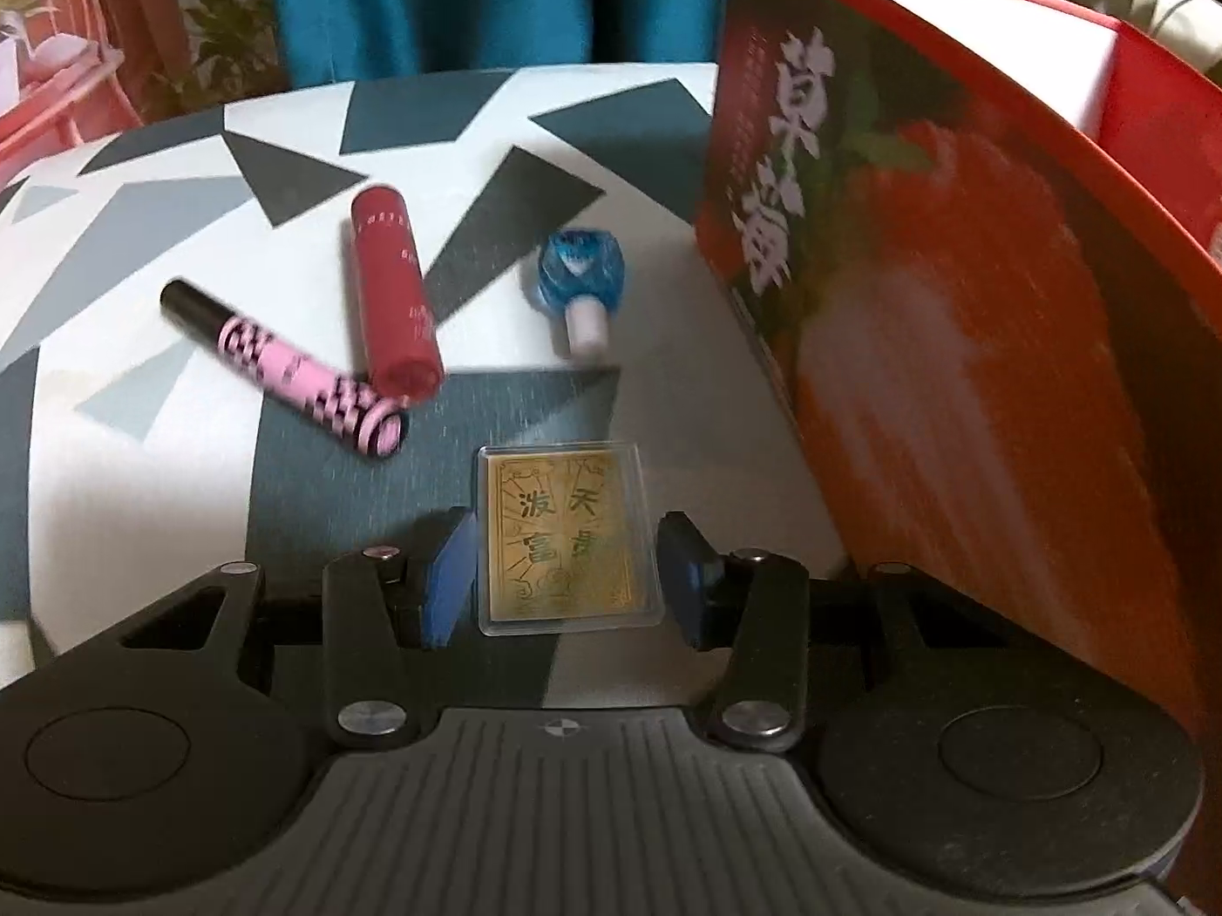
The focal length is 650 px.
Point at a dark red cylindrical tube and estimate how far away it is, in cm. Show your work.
Pixel: (399, 328)
Opposite edges: (360, 299), (424, 289)
Size in pixels = √((424 − 360)² + (299 − 289)²) = 65 px
Physical size ≈ 2.2 cm
Depth = focal length × physical size / size in pixels = 650 × 2.2 / 65 = 22.0 cm
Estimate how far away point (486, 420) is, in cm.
20.4
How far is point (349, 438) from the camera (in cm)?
19.2
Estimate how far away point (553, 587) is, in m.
0.135
